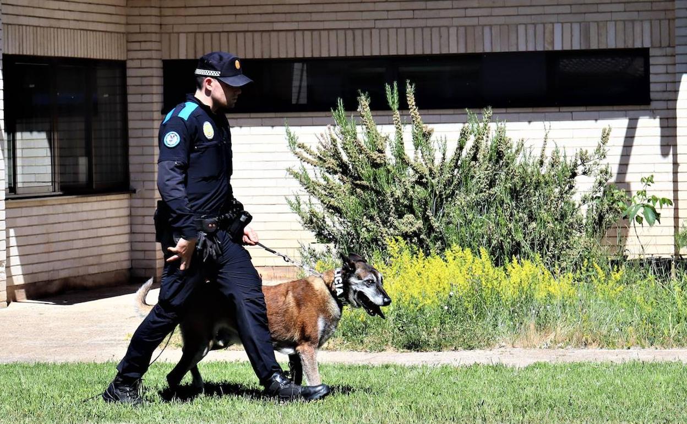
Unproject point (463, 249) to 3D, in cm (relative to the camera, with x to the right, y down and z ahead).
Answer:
(124, 38, 2166)

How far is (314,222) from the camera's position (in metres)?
22.9

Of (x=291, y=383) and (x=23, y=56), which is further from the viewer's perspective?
(x=23, y=56)

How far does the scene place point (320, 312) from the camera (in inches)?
520

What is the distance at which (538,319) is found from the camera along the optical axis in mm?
18047

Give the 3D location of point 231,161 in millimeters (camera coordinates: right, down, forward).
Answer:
(-694, -312, 13000)

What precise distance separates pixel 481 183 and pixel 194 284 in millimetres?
9647

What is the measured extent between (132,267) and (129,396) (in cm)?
1512

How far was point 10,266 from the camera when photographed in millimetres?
24141

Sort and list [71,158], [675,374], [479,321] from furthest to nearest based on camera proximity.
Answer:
[71,158]
[479,321]
[675,374]

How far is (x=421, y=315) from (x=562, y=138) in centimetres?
876

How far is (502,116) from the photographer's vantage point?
26.5 m

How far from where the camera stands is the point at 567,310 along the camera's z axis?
18125 millimetres

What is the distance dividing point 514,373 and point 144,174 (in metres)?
13.5

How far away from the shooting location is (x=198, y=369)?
15.8 meters

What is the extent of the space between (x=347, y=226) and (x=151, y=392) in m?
8.83

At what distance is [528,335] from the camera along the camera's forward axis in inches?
695

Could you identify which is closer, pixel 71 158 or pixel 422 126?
pixel 422 126

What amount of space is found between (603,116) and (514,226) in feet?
17.0

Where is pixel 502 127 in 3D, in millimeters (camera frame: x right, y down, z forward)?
(1687, -894, 22203)

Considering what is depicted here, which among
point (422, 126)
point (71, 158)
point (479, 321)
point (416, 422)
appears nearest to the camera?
point (416, 422)

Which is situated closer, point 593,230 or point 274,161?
point 593,230

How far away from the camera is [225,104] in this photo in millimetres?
12937
